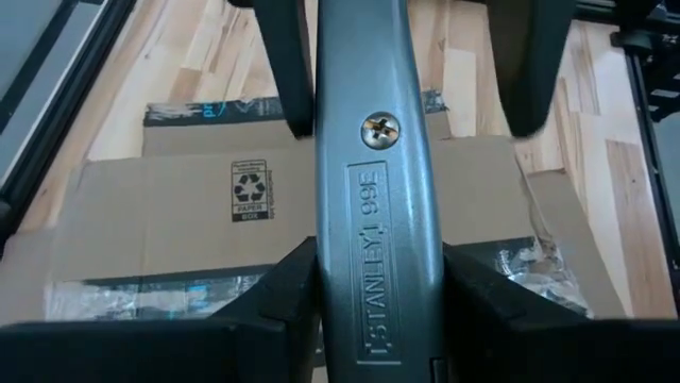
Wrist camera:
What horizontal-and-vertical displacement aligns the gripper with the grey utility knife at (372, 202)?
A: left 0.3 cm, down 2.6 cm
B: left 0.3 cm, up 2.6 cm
B
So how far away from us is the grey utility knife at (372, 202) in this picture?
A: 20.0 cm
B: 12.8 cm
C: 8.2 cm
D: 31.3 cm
C
